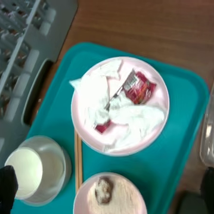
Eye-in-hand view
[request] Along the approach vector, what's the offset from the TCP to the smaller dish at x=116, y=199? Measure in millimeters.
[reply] 156 millimeters
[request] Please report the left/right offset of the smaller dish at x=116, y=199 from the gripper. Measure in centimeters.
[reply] Right by 1.2 centimeters
